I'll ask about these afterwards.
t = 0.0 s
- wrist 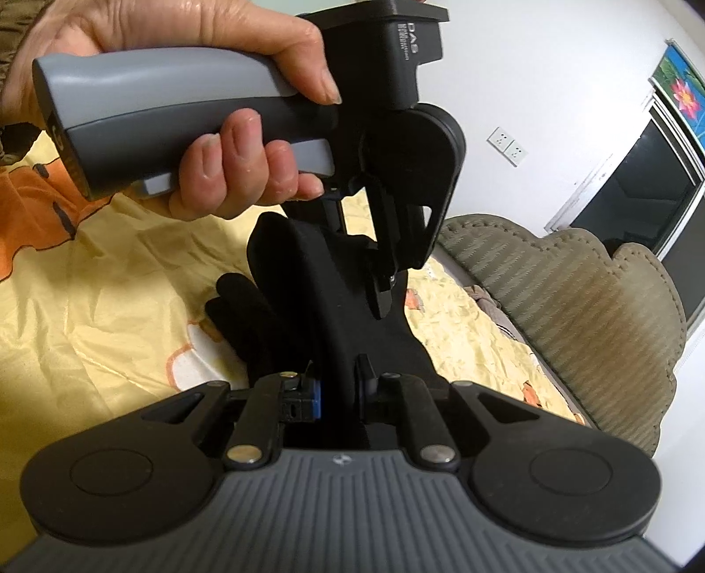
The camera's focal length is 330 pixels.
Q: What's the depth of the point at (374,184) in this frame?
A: Relative to the camera, the point at (374,184) sits at a depth of 17.1 centimeters.
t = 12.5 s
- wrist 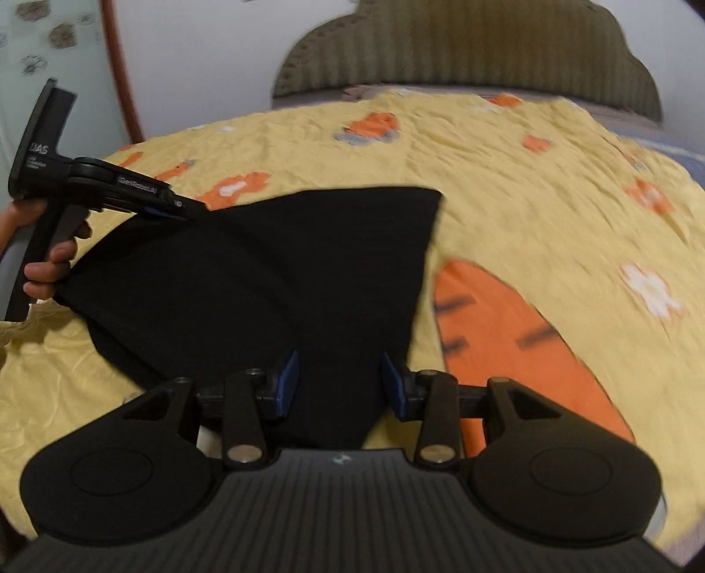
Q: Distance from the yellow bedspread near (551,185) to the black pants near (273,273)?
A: Taking depth into account, the black pants near (273,273) and the yellow bedspread near (551,185) are 29.7 centimeters apart.
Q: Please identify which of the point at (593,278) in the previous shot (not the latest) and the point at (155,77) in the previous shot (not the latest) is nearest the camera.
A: Of the two, the point at (593,278) in the previous shot (not the latest) and the point at (155,77) in the previous shot (not the latest), the one nearest the camera is the point at (155,77) in the previous shot (not the latest).
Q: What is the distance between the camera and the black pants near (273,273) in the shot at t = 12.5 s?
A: The depth at the black pants near (273,273) in the shot at t = 12.5 s is 19.4 centimeters.
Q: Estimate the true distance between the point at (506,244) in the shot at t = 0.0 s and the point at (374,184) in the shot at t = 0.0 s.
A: The distance separating the point at (506,244) in the shot at t = 0.0 s and the point at (374,184) in the shot at t = 0.0 s is roughly 128.3 centimeters.
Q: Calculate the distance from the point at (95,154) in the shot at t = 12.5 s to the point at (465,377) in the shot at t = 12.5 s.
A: The segment joining the point at (95,154) in the shot at t = 12.5 s and the point at (465,377) in the shot at t = 12.5 s has a length of 163.1 centimeters.
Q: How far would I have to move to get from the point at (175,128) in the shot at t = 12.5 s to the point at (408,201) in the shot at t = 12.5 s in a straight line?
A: distance from the point at (175,128) in the shot at t = 12.5 s to the point at (408,201) in the shot at t = 12.5 s is roughly 157.6 centimeters
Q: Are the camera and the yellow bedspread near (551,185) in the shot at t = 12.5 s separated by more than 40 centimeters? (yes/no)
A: no
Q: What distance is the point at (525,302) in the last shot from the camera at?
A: In camera coordinates, the point at (525,302) in the last shot has a depth of 17.9 centimeters.
